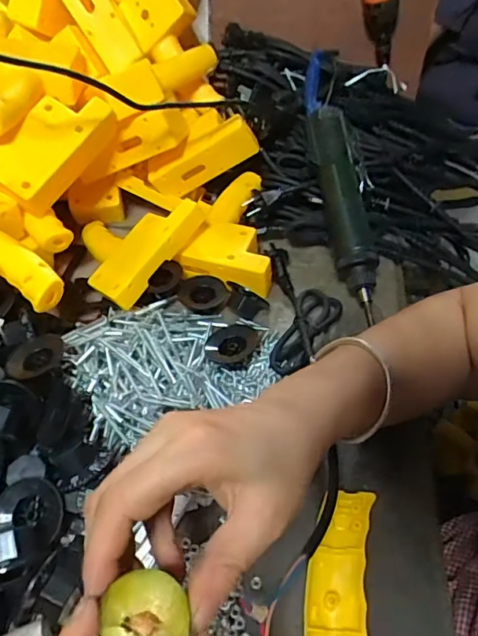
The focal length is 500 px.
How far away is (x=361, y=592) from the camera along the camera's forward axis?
0.307 meters

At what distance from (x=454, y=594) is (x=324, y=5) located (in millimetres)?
699

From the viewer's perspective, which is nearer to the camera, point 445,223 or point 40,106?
point 40,106

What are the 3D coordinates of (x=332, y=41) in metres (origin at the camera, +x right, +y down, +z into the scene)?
(0.146, -0.431, 0.781)

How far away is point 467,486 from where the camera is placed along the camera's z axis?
1.105 metres

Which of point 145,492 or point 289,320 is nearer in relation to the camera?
point 145,492

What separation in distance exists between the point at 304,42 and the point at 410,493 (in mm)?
931

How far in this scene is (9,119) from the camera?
455mm

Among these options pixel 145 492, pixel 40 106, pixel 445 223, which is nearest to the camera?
pixel 145 492

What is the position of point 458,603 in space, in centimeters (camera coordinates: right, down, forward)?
(18.4, 24.0, 42.1)

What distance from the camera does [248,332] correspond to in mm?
463

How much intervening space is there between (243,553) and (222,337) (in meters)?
0.262

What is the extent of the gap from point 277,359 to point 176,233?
6.25 inches

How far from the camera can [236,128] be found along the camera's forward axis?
1.787 ft

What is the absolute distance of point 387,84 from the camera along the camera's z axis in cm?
65.7

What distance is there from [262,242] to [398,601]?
383mm

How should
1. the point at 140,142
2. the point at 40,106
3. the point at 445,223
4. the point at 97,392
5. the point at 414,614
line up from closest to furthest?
the point at 414,614 < the point at 97,392 < the point at 40,106 < the point at 140,142 < the point at 445,223

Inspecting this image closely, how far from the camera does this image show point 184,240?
51.0cm

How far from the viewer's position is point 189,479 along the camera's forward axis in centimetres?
21.2

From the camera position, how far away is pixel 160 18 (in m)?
0.577

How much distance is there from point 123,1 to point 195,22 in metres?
0.093

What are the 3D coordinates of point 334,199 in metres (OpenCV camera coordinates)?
(0.100, -0.125, 0.528)

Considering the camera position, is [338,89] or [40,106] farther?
[338,89]
